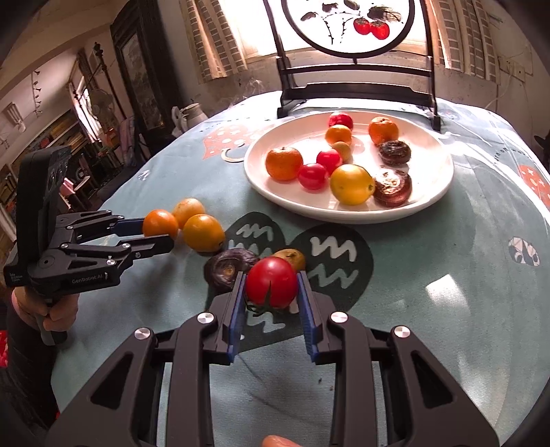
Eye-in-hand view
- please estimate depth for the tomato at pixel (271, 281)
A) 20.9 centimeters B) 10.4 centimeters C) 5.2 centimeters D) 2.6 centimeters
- B) 10.4 centimeters
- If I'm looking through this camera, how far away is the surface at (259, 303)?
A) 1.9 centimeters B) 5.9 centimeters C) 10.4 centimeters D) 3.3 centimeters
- C) 10.4 centimeters
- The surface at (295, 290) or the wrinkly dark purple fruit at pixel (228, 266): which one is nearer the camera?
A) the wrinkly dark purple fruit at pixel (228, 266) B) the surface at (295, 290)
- B) the surface at (295, 290)
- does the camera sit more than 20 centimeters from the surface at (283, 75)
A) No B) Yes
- B) Yes
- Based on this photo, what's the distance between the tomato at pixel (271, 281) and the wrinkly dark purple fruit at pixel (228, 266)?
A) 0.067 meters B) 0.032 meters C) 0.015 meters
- A) 0.067 meters
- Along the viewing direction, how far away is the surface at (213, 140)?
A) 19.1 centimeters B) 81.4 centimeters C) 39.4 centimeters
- C) 39.4 centimeters
